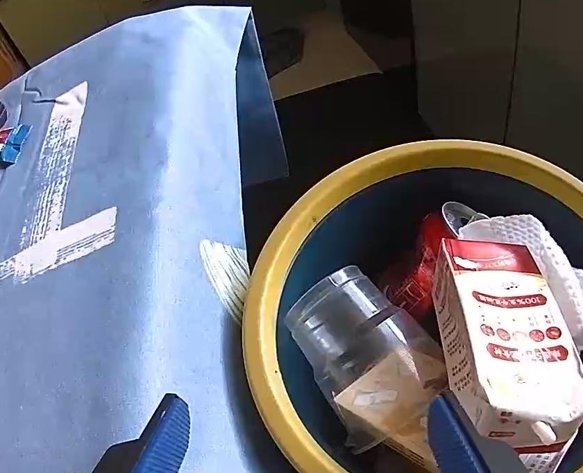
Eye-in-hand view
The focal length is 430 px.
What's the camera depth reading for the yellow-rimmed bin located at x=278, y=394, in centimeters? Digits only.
19
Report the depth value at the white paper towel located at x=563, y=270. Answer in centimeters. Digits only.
19
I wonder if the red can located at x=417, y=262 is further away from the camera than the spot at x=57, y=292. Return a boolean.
True
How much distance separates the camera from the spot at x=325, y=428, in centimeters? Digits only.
20
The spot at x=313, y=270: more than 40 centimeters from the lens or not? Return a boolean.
False
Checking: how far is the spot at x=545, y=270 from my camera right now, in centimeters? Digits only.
19
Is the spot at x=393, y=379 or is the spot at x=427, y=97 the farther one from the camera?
spot at x=427, y=97
